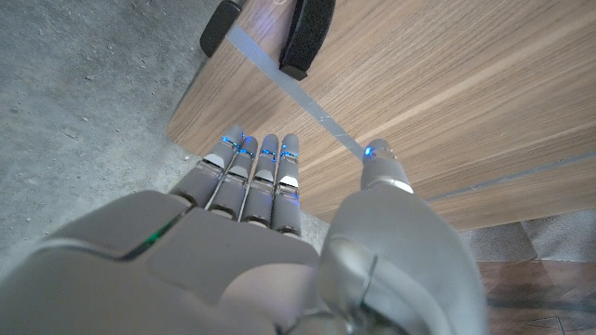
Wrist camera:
Q1. At which pixel can you see the wooden table, and how far away, in cm? If it isn't there, say 'missing'.
A1. (446, 102), 25.9 centimeters

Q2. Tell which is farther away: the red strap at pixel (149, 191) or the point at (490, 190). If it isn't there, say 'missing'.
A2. missing

